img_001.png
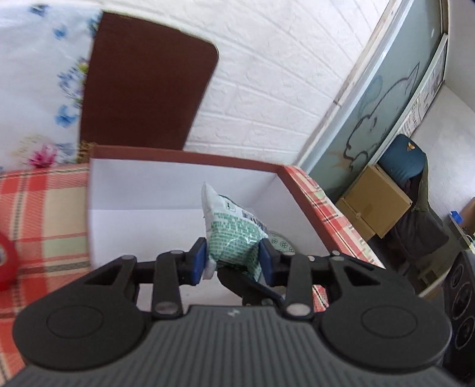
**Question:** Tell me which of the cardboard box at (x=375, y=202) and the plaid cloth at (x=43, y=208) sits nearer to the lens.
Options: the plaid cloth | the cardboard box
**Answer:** the plaid cloth

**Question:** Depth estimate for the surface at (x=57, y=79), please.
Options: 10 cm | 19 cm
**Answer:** 19 cm

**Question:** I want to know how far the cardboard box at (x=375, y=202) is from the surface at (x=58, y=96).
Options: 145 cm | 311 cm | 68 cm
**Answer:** 145 cm

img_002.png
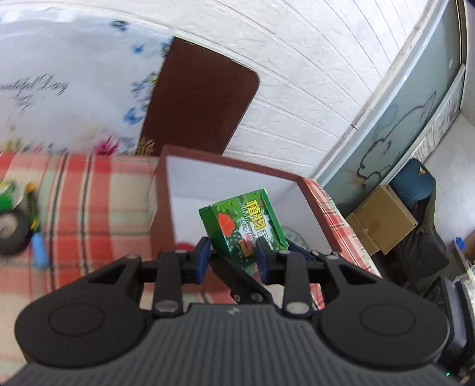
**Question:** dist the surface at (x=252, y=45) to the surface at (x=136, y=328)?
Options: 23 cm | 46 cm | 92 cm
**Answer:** 46 cm

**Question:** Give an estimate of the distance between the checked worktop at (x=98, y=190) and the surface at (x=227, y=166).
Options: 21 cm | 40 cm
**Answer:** 21 cm

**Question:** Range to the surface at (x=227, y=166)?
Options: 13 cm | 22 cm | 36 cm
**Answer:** 36 cm

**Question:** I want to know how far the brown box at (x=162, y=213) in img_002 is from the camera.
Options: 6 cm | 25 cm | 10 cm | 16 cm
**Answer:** 25 cm

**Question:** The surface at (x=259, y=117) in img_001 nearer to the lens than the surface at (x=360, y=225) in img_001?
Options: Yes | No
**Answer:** Yes

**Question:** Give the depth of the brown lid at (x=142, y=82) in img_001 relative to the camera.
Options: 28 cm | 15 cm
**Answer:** 28 cm

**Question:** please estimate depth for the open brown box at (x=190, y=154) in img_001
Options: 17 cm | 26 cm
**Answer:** 26 cm

